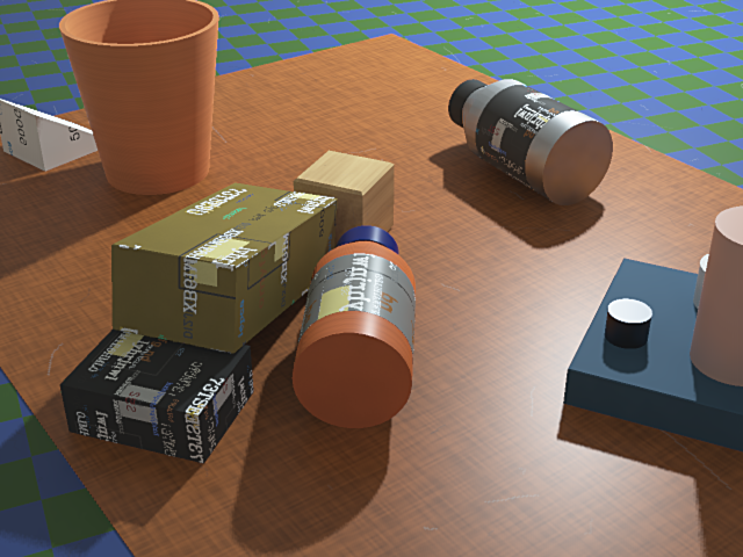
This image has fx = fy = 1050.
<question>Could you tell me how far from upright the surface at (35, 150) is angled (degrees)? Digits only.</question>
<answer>1</answer>
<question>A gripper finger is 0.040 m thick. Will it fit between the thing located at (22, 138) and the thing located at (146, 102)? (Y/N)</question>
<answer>N</answer>
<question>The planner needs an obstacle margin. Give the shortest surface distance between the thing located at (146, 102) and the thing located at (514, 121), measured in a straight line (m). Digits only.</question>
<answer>0.143</answer>
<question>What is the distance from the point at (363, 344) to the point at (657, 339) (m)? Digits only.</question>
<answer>0.132</answer>
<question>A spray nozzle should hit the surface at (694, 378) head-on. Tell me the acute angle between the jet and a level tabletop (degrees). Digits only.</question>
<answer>90</answer>
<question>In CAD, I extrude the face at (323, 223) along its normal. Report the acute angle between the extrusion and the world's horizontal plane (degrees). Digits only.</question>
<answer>0</answer>
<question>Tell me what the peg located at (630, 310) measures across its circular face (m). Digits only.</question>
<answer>0.018</answer>
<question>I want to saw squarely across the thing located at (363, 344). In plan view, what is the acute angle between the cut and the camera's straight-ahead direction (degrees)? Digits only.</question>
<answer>87</answer>
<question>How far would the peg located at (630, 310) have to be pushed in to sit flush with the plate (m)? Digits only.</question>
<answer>0.013</answer>
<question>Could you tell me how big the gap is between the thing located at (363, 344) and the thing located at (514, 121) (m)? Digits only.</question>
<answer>0.114</answer>
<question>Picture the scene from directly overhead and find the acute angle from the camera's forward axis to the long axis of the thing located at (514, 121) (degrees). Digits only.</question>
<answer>32</answer>
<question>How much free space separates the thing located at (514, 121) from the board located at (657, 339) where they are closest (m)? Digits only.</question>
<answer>0.081</answer>
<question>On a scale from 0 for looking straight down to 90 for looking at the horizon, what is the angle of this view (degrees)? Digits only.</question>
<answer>58</answer>
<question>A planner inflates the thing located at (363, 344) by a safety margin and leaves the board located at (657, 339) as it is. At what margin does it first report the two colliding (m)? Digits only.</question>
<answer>0.063</answer>
